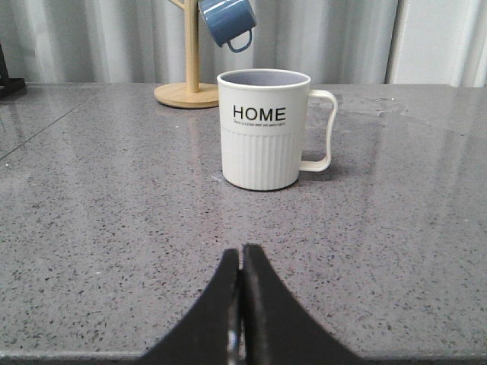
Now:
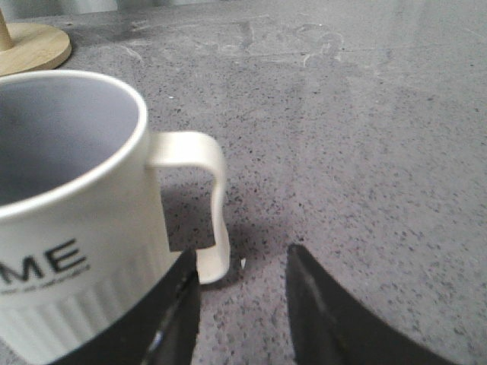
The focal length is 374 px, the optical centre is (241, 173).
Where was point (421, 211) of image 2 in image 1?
[441, 172]
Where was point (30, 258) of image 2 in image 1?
[271, 109]
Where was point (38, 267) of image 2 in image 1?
[272, 115]
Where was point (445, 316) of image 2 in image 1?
[443, 201]
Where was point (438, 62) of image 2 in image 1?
[475, 121]
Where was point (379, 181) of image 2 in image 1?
[418, 160]
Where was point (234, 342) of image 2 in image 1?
[329, 194]
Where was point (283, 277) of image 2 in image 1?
[356, 181]
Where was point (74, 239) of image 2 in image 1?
[285, 108]
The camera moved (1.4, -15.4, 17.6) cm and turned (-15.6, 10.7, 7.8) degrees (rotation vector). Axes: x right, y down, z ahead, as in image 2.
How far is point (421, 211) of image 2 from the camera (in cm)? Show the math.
Same point in image 1: (441, 172)
Lens distortion: small
Without the rotation = (441, 172) rotated by (15.6, -10.7, -7.8) degrees = (357, 49)
Parallax in y = 49 - 211 = -162 px
Pixels from centre = 49 - 173 = -124 px
Depth = (focal length × move down - pixels from centre × move ahead) / parallax = (374 × (-15.4) - (-124) × 17.6) / (-162) = (-5759.6 - (-2182.4)) / (-162) = -3577.2 / (-162) = 22.1 cm
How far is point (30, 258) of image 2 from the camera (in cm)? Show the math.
Same point in image 1: (271, 109)
Lens distortion: small
Without the rotation = (271, 109) rotated by (15.6, -10.7, -7.8) degrees = (183, -3)
Parallax in y = -3 - 258 = -261 px
Pixels from centre = -3 - 173 = -176 px
Depth = (focal length × move down - pixels from centre × move ahead) / parallax = (374 × (-15.4) - (-176) × 17.6) / (-261) = (-5759.6 - (-3097.6)) / (-261) = -2662 / (-261) = 10.2 cm
